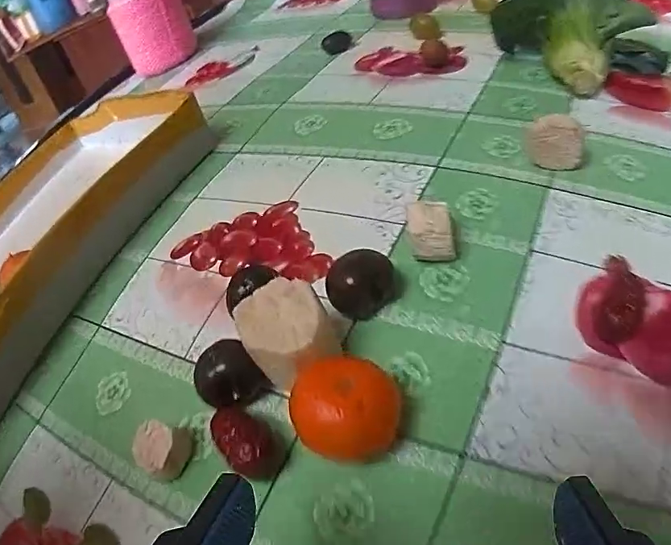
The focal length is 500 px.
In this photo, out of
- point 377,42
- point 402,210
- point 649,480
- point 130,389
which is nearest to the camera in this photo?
point 649,480

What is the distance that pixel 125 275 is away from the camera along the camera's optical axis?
0.260 metres

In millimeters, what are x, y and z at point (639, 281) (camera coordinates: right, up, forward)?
(114, 0, 162)

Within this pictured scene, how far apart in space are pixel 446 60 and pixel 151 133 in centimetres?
20.8

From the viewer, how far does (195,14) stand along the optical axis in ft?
4.443

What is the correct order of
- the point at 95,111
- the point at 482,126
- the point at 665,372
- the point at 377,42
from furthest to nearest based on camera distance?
the point at 377,42, the point at 95,111, the point at 482,126, the point at 665,372

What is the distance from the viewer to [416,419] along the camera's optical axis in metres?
0.161

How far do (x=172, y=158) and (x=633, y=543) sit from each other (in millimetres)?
301

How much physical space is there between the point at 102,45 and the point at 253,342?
1667 mm

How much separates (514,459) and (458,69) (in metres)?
0.281

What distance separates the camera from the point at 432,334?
183 millimetres

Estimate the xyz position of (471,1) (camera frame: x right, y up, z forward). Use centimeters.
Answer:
(11.7, 26.1, 40.6)

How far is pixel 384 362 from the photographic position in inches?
7.10

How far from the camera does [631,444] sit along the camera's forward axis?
0.133m

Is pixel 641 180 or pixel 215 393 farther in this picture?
pixel 641 180

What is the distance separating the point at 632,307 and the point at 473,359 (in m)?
0.062

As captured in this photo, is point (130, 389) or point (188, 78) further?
point (188, 78)

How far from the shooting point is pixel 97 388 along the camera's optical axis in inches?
8.30

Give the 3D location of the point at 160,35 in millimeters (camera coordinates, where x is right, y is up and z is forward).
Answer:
(-192, 259, 469)

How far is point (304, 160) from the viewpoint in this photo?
0.286 meters

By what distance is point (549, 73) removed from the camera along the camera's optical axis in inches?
12.03

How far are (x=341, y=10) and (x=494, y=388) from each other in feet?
1.547

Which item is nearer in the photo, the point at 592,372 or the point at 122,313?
the point at 592,372
